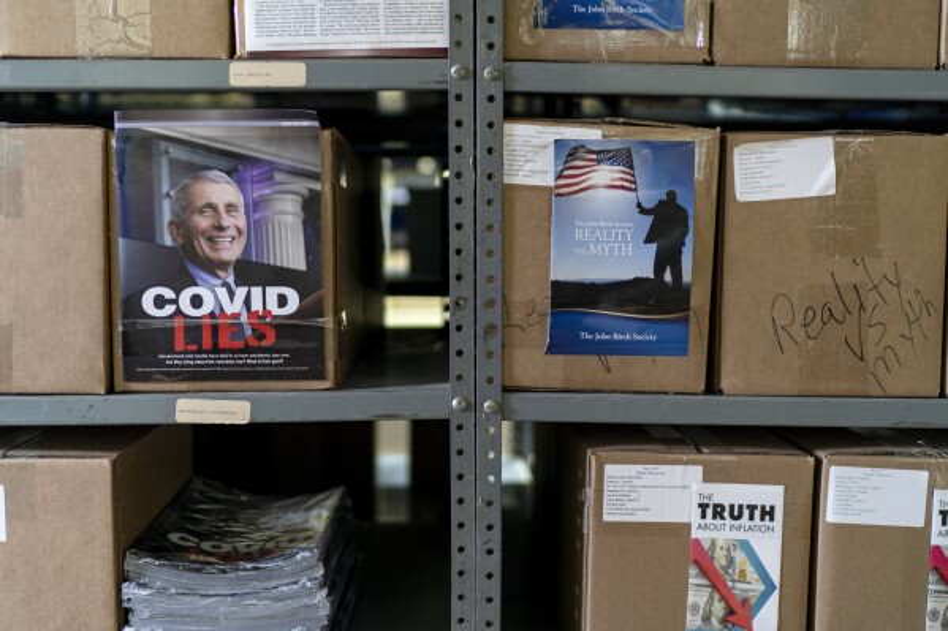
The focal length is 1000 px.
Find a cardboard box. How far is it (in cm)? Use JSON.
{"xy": [242, 241], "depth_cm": 100.4}
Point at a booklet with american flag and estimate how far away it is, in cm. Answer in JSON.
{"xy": [621, 247], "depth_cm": 101.3}
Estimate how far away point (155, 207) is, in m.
1.00
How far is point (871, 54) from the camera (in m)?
1.01
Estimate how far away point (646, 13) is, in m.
1.01
